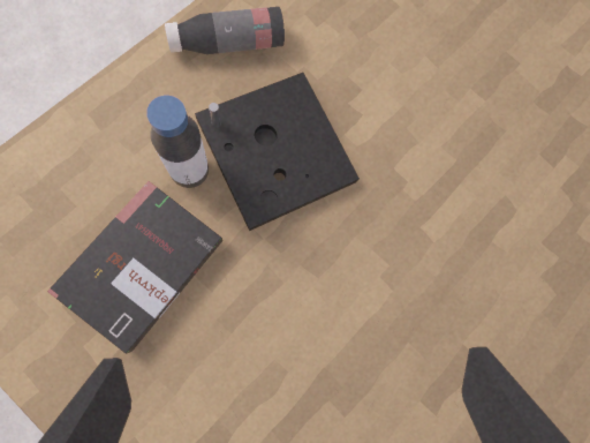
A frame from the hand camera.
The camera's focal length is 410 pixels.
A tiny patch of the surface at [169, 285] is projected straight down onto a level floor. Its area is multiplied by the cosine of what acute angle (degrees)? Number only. 0
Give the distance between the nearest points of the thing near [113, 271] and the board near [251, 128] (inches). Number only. 1.2
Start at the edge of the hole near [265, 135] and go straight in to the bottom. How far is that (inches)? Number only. 0.4
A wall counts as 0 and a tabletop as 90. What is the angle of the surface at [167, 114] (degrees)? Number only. 90
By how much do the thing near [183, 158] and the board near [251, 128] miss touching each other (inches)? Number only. 0.4
